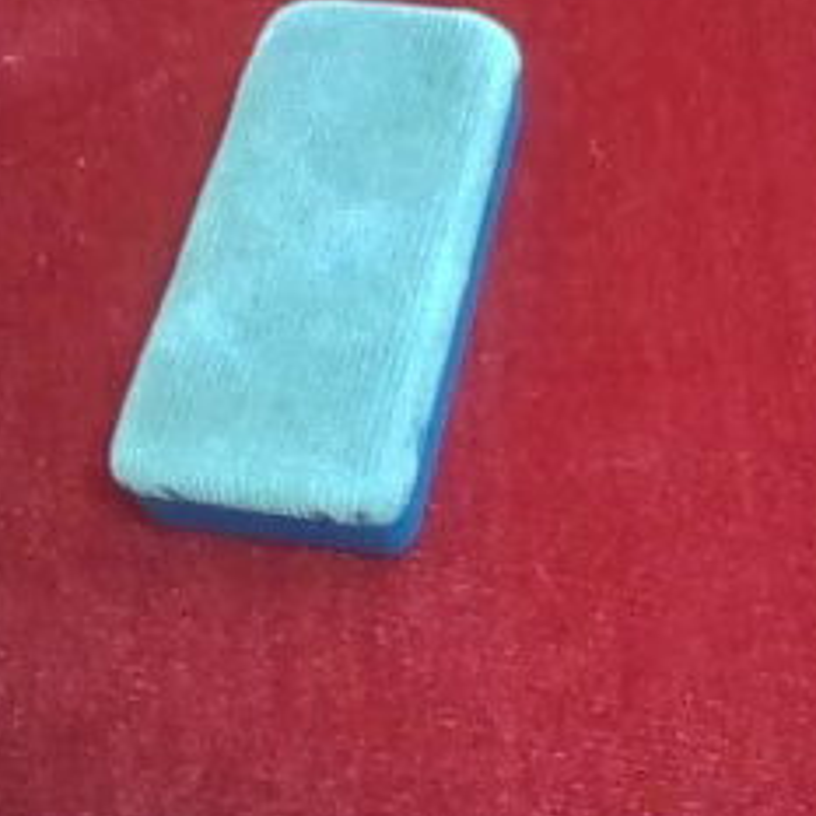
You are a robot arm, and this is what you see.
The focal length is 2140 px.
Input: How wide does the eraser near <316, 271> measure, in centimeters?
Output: That'd be about 6 cm.
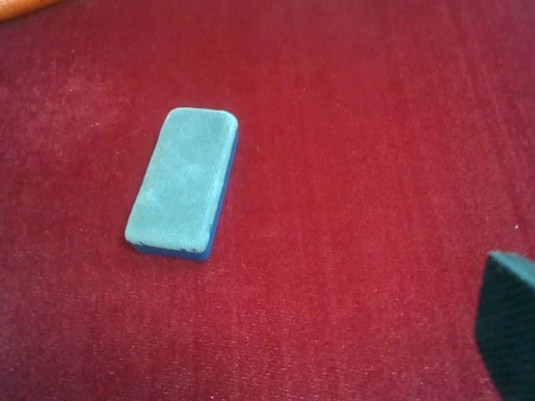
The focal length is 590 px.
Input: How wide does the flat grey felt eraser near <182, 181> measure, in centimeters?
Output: That'd be about 6 cm.
